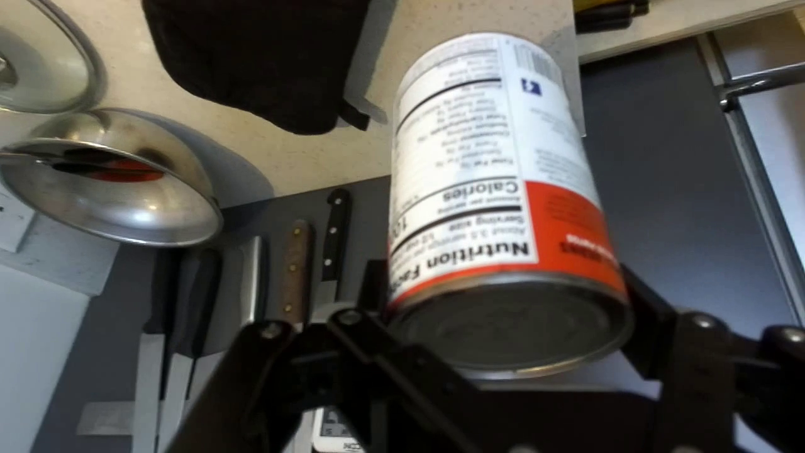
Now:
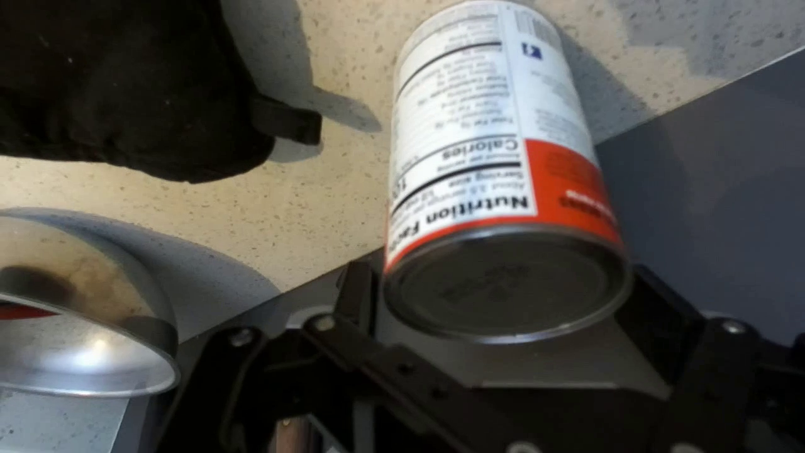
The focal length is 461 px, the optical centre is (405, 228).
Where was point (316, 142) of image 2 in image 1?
[363, 129]
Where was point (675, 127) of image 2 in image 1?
hidden
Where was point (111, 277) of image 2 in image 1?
[201, 168]
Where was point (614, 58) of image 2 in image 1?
hidden
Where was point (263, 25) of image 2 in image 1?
[354, 69]
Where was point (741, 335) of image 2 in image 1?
on the gripper
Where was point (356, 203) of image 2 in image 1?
[354, 155]
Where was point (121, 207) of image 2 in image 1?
[208, 125]
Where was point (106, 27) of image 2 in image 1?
[309, 73]
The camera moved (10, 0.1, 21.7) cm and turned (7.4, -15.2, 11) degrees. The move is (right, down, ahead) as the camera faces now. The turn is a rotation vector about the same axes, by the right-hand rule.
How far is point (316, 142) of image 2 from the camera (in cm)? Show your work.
In image 1: (363, 129)
Lens distortion: small
With the camera's turn undone = (363, 129) rotated by (-7.4, 15.2, -11) degrees = (473, 187)
Shift in x = 473 - 316 = 157 px
Pixels from centre = 473 - 405 = 68 px
Depth = (focal length * move right - pixels from centre * move ahead) / shift = (461 * 10 - 68 * 21.7) / 157 = (4610 - 1475.6) / 157 = 3134.4 / 157 = 20.0 cm
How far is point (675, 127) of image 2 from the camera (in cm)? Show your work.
In image 1: hidden, so can't triangulate
Depth by eye: about 21.7 cm
